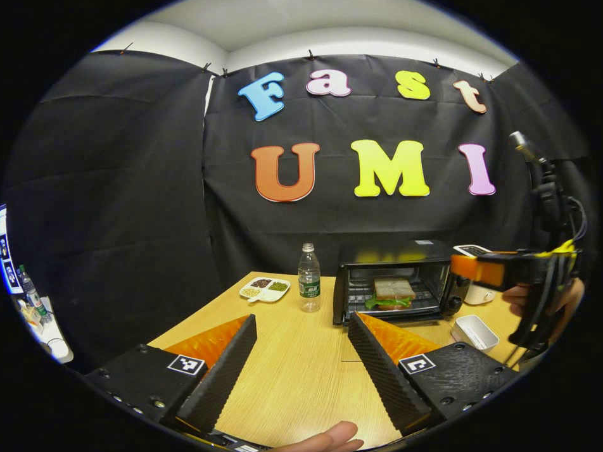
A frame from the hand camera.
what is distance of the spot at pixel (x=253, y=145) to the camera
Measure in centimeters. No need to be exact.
85cm.
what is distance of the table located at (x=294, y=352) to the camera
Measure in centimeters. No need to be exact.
35cm.
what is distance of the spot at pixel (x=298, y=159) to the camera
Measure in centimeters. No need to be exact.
83cm.
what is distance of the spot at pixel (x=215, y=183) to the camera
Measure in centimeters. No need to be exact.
87cm.
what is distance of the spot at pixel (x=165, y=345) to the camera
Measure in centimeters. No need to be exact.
29cm.
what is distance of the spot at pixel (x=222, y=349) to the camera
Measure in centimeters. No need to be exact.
9cm.
